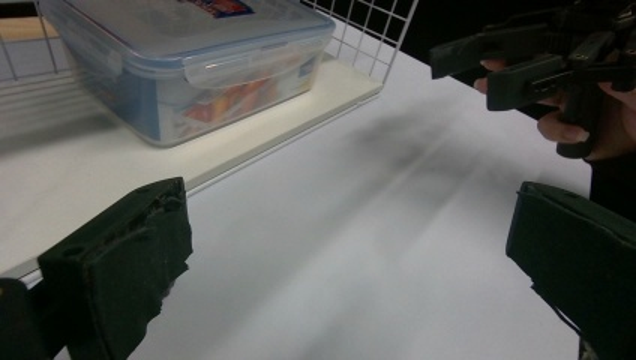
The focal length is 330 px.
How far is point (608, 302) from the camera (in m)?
0.062
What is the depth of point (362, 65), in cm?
45.6
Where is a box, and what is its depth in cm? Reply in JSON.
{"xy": [188, 60], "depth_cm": 18.8}
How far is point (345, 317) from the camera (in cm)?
18.3
